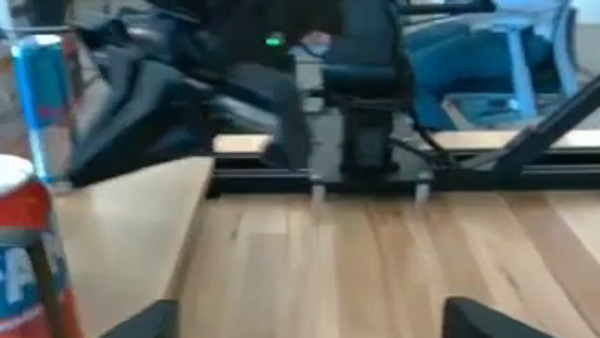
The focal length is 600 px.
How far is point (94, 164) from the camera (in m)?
0.31
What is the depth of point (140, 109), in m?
0.31
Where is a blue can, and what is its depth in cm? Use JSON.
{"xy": [41, 70], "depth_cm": 46.7}
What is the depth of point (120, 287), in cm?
41.5
